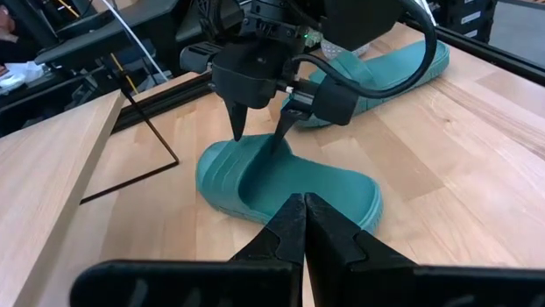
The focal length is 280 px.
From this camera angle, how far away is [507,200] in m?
0.255

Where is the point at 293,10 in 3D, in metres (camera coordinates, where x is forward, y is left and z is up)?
(0.234, -0.018, 0.118)

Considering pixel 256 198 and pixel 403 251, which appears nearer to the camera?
pixel 403 251

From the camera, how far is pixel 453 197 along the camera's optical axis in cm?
27.5

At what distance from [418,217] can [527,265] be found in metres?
0.084

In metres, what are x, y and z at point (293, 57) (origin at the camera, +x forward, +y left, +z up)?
(0.263, -0.020, 0.089)

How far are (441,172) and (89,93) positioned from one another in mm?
2618

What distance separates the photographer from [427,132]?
1.144 feet

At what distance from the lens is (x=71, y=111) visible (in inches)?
14.86

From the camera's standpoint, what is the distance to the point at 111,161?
0.554 meters

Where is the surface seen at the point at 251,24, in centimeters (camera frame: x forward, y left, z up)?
(25.3, 1.9, 11.4)

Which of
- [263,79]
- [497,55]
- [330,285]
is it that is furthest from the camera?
[497,55]

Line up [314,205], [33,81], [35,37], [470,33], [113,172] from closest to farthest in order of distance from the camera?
[314,205], [113,172], [470,33], [35,37], [33,81]

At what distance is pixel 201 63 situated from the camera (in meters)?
0.289

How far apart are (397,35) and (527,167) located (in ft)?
1.233

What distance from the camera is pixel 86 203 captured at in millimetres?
480

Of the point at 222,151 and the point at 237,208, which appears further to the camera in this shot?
the point at 222,151

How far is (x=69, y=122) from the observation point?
1.153ft

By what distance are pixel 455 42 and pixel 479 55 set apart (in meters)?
0.056

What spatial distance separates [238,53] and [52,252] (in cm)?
20.1

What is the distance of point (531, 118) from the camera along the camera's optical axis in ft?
1.026

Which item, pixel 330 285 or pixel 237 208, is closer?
pixel 330 285

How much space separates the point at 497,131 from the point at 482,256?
0.537 feet
